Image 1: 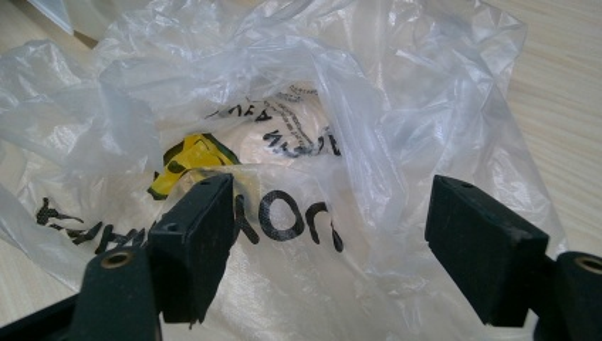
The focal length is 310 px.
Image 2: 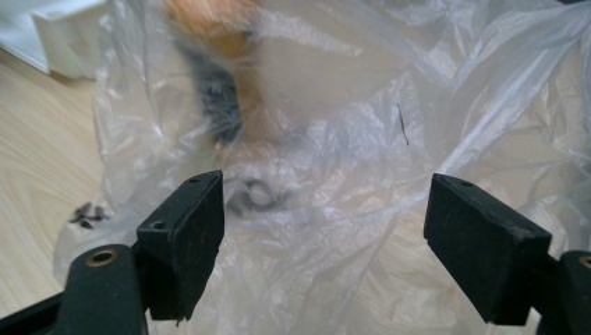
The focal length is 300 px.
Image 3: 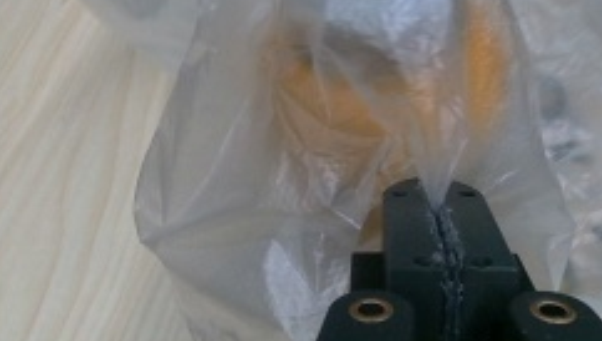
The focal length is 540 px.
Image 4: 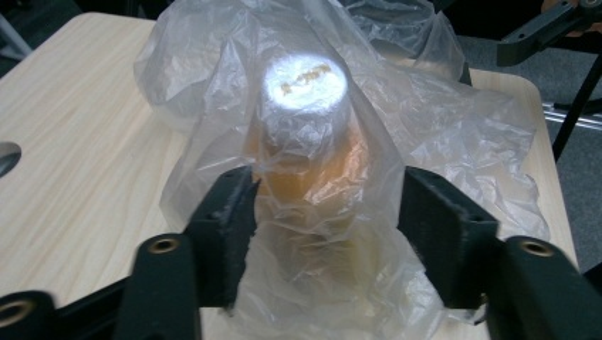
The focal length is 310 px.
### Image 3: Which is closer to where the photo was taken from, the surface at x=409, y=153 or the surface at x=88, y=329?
the surface at x=409, y=153

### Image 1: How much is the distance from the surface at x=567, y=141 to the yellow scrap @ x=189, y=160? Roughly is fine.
roughly 0.25 m

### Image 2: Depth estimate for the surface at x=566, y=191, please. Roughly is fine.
roughly 0.23 m

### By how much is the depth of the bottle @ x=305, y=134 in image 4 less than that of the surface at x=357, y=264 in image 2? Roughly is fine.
0.09 m

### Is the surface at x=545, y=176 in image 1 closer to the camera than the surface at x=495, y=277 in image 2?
no

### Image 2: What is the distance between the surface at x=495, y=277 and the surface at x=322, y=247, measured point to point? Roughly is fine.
roughly 0.13 m

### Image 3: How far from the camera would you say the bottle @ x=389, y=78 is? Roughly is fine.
roughly 0.09 m

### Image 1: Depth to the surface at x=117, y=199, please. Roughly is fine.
roughly 0.20 m

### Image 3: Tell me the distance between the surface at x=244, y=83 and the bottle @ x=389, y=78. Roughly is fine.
roughly 0.09 m

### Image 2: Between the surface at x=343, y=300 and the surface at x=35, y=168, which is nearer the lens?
the surface at x=343, y=300

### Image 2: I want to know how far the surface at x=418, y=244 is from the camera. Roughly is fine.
roughly 0.20 m

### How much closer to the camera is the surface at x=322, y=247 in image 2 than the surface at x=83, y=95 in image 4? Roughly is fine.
0.15 m

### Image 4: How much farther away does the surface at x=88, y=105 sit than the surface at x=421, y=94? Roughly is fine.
roughly 0.08 m

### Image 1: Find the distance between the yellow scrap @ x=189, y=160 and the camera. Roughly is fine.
roughly 0.18 m

